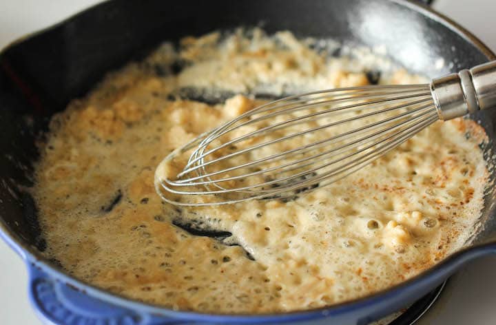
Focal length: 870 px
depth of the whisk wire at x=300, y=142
42.9 cm
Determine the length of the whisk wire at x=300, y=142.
13.5 cm
